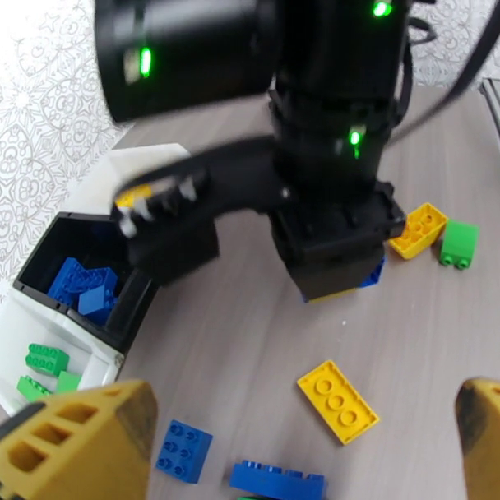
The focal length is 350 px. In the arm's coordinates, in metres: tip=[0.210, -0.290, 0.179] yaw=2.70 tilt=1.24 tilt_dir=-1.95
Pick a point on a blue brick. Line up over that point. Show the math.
Blue brick: pixel (185, 446)
Going straight down, the gripper lands at: (344, 458)
Error right in the picture ≈ -0.121 m
Error up in the picture ≈ 0.005 m
Picture right, in the arm's axes = (cos(yaw), sin(yaw)) = (cos(2.70), sin(2.70)) = (-0.904, 0.427)
Picture up, in the arm's axes = (-sin(yaw), cos(yaw)) = (-0.427, -0.904)
Move = error right × picture right + error up × picture up = -0.121 × (-0.904, 0.427) + 0.005 × (-0.427, -0.904) = (0.107, -0.056) m
Goal = tip + move = (0.210, -0.290) + (0.107, -0.056) = (0.317, -0.346) m
Distance to move = √(0.107² + (-0.056)²) = 0.121 m
Lined up before moving (within 0.02 m)? 0.121 ≥ 0.02, so no
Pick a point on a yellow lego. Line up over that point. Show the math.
Yellow lego: pixel (325, 386)
Going straight down, the gripper lands at: (344, 458)
Error right in the picture ≈ -0.012 m
Error up in the picture ≈ 0.060 m
Picture right, in the arm's axes = (cos(yaw), sin(yaw)) = (cos(2.70), sin(2.70)) = (-0.904, 0.427)
Picture up, in the arm's axes = (-sin(yaw), cos(yaw)) = (-0.427, -0.904)
Move = error right × picture right + error up × picture up = -0.012 × (-0.904, 0.427) + 0.060 × (-0.427, -0.904) = (-0.015, -0.059) m
Goal = tip + move = (0.210, -0.290) + (-0.015, -0.059) = (0.195, -0.349) m
Distance to move = √((-0.015)² + (-0.059)²) = 0.061 m
Lined up before moving (within 0.02 m)? 0.061 ≥ 0.02, so no
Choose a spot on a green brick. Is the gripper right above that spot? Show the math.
Green brick: pixel (460, 237)
Going straight down, the gripper lands at: (344, 458)
Error right in the picture ≈ 0.122 m
Error up in the picture ≈ 0.170 m
Picture right, in the arm's axes = (cos(yaw), sin(yaw)) = (cos(2.70), sin(2.70)) = (-0.904, 0.427)
Picture up, in the arm's axes = (-sin(yaw), cos(yaw)) = (-0.427, -0.904)
Move = error right × picture right + error up × picture up = 0.122 × (-0.904, 0.427) + 0.170 × (-0.427, -0.904) = (-0.183, -0.102) m
Goal = tip + move = (0.210, -0.290) + (-0.183, -0.102) = (0.027, -0.392) m
Distance to move = √((-0.183)² + (-0.102)²) = 0.210 m
Lined up (within 0.02 m)? 0.210 ≥ 0.02, so no
